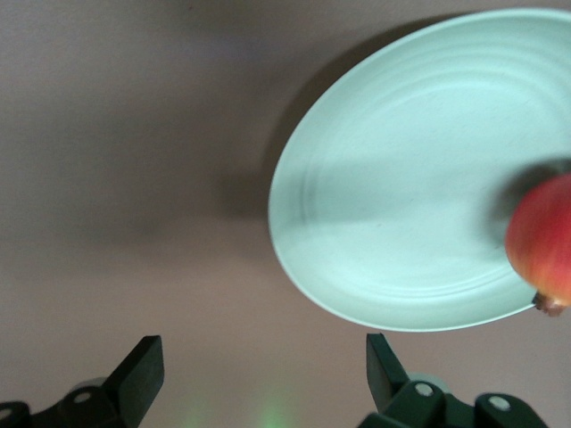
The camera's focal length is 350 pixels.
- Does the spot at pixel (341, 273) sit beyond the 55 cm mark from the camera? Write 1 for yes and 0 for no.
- 0
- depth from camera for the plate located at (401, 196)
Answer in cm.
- approximately 22.6 cm
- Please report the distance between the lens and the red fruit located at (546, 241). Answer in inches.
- approximately 7.7 in
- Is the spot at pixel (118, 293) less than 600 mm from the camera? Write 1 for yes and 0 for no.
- 1
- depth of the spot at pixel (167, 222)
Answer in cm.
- approximately 25.3 cm
